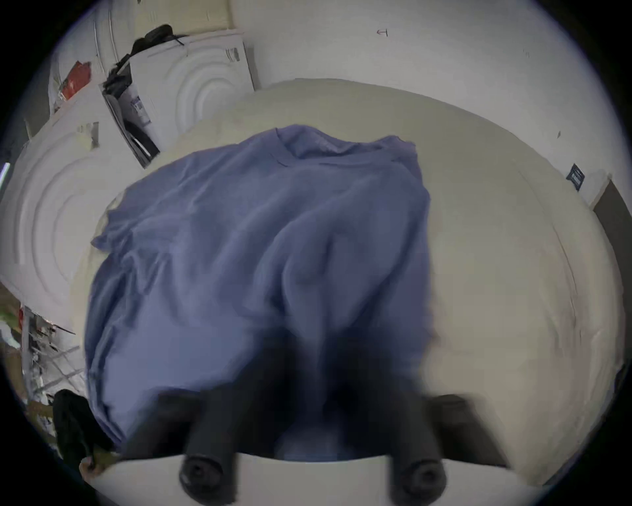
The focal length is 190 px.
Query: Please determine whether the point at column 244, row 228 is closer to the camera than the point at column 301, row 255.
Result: no
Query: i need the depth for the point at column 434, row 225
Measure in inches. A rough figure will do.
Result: about 5 in
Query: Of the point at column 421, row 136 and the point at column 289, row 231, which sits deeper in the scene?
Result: the point at column 421, row 136
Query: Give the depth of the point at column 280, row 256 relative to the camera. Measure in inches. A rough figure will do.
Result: about 5 in
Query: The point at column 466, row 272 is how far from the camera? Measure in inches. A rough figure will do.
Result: about 4 in
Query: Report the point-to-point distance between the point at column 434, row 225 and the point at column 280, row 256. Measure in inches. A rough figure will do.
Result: about 5 in
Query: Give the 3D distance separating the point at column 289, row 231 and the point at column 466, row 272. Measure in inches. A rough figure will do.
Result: about 5 in
